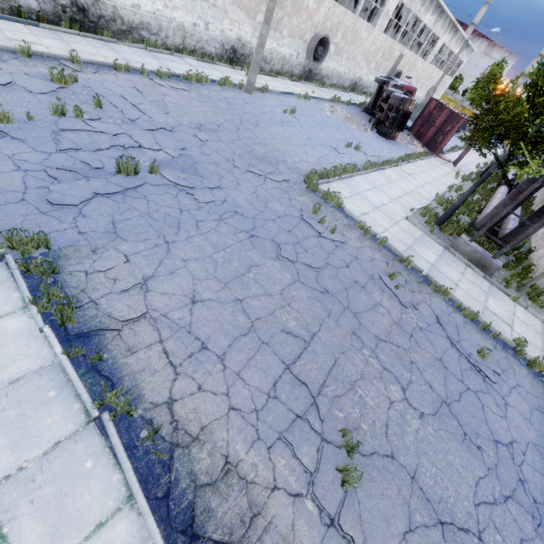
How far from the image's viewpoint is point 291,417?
4320 millimetres

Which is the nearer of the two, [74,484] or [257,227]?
[74,484]

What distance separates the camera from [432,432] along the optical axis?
5070mm

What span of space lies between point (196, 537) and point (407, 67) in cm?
4792

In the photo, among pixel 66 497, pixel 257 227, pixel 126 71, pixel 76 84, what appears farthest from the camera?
pixel 126 71

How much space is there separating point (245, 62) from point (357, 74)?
53.3 feet

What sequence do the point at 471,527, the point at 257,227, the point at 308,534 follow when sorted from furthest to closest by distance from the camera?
the point at 257,227, the point at 471,527, the point at 308,534

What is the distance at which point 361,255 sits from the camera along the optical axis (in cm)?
830

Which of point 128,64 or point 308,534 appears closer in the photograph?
point 308,534

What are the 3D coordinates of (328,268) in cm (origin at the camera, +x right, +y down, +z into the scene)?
(151, -10, 727)

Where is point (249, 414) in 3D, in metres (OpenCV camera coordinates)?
(-0.34, 2.16, 4.12)

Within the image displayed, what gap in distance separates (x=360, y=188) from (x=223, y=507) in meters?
11.8

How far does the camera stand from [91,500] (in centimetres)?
296

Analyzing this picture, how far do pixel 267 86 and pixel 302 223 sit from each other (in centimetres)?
1292

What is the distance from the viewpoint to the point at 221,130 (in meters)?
10.7

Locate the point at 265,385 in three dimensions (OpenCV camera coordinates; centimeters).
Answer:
(-11, 188, 451)

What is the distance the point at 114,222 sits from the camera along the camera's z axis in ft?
18.6

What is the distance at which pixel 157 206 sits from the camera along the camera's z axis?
21.2ft

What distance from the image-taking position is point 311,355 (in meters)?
5.18

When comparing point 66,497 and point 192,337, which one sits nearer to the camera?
point 66,497

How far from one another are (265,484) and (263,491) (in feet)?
0.27

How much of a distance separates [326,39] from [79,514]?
29683mm

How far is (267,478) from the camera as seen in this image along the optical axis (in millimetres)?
3670
